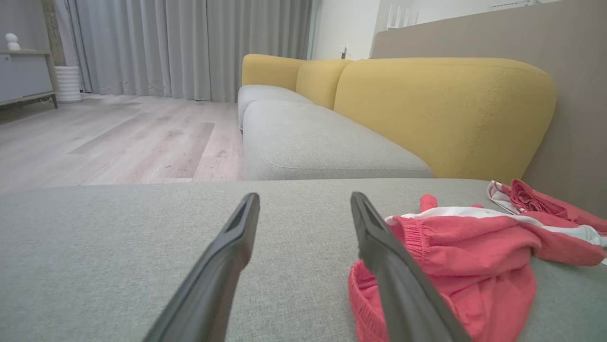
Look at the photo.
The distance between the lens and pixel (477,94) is 65 centimetres.
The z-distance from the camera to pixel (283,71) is 258 centimetres.
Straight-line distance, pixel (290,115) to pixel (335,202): 73 centimetres.
